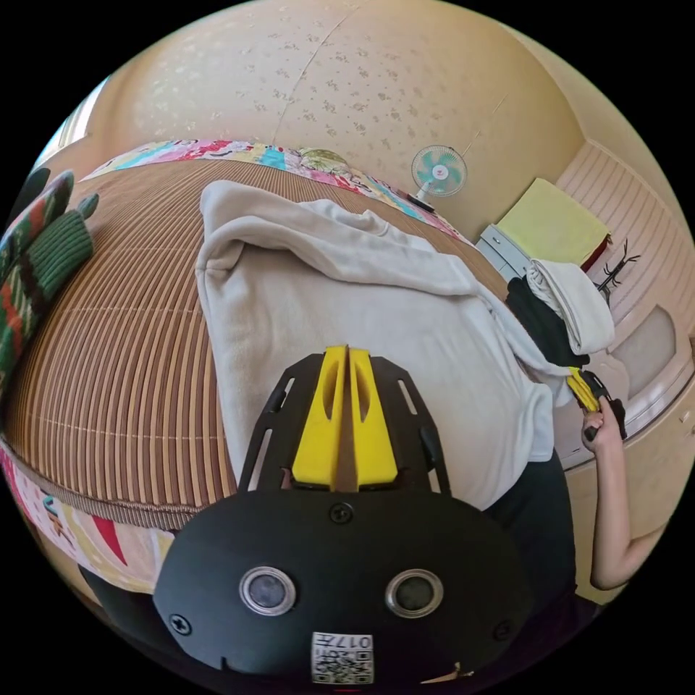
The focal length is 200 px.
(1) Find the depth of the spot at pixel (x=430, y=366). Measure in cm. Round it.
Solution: about 24 cm
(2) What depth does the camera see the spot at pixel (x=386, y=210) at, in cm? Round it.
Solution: about 71 cm
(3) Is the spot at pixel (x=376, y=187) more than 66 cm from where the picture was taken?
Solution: yes
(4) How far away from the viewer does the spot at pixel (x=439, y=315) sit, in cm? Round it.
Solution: about 32 cm
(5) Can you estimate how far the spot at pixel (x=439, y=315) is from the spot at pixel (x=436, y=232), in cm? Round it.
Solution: about 85 cm
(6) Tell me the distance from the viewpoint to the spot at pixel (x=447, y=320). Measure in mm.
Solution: about 321 mm
